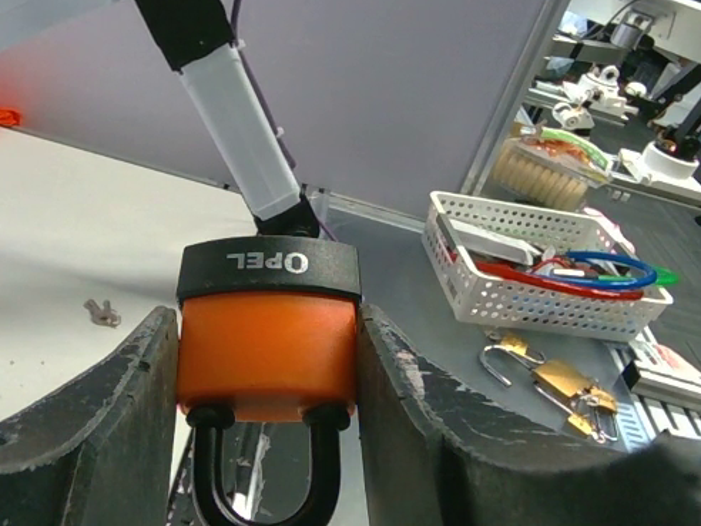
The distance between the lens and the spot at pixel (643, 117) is 147.4 centimeters.
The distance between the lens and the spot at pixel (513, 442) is 7.5 centimeters.
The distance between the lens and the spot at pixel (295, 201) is 63.8 centimeters.
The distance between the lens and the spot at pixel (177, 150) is 98.9 centimeters.
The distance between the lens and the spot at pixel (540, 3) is 85.1 centimeters.
